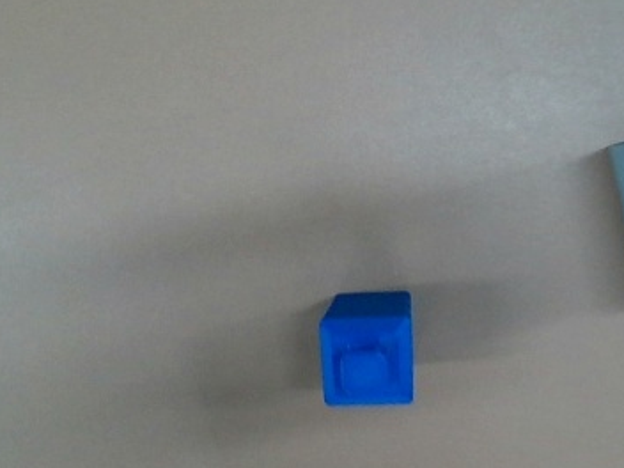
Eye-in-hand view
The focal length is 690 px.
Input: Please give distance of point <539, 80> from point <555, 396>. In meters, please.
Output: 0.184 meters.
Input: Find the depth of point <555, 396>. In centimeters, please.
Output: 39.1 centimeters.
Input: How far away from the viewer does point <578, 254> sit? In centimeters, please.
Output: 38.2 centimeters.
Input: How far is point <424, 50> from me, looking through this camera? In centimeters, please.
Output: 38.5 centimeters.
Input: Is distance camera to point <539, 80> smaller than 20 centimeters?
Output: No.
